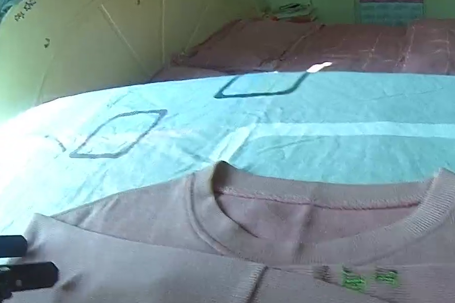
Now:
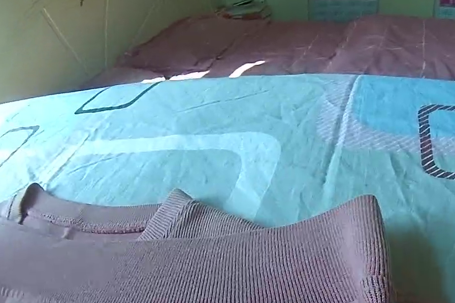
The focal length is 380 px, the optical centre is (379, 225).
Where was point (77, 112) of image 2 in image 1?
[218, 96]
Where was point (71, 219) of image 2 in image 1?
[308, 196]
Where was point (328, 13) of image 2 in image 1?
[375, 17]
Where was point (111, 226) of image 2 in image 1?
[370, 202]
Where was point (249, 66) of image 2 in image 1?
[318, 67]
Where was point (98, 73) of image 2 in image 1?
[156, 72]
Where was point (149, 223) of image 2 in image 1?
[426, 197]
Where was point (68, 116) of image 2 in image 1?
[204, 101]
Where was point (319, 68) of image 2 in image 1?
[391, 70]
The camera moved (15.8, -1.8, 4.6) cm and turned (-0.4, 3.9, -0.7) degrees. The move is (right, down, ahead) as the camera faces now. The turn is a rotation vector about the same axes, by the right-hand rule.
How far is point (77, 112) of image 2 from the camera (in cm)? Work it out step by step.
Same point in image 1: (218, 96)
Lens distortion: too large to triangulate
Depth by eye: about 34.6 cm
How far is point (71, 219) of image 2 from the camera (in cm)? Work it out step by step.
Same point in image 1: (308, 196)
Lens distortion: too large to triangulate
Depth by eye: about 21.2 cm
